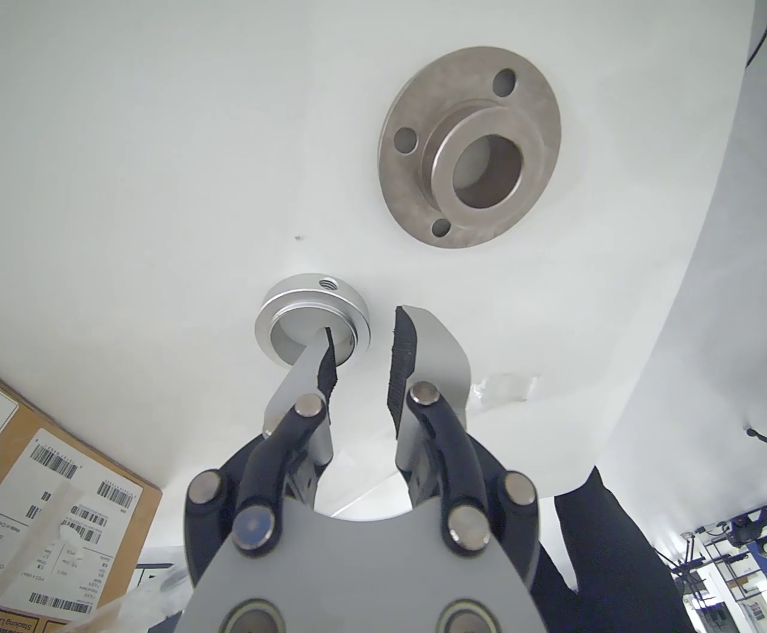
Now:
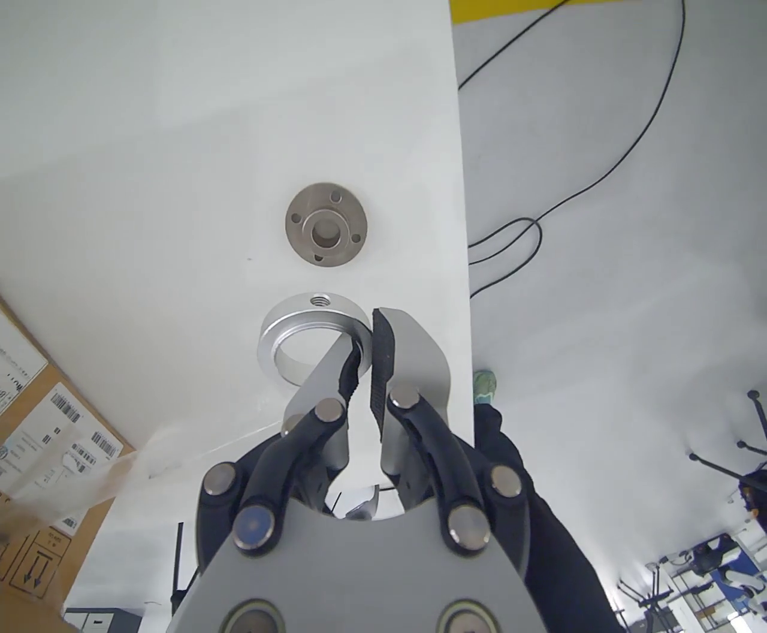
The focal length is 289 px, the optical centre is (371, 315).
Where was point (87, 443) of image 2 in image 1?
[91, 500]
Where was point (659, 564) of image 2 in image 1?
[695, 534]
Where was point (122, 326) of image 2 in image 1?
[104, 355]
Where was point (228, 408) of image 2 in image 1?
hidden
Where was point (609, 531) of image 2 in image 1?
[648, 503]
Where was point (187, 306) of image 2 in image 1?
[198, 323]
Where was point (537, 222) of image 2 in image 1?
hidden
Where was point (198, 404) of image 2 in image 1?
[231, 445]
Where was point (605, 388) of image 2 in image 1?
[667, 363]
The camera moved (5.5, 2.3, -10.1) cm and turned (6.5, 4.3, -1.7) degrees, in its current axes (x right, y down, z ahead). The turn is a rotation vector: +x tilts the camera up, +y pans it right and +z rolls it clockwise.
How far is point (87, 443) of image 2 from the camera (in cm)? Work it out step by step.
Same point in image 1: (91, 500)
Lens distortion: too large to triangulate
Estimated depth ≈ 26.1 cm
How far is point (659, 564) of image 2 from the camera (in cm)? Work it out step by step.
Same point in image 1: (695, 534)
Lens distortion: too large to triangulate
Estimated depth ≈ 245.0 cm
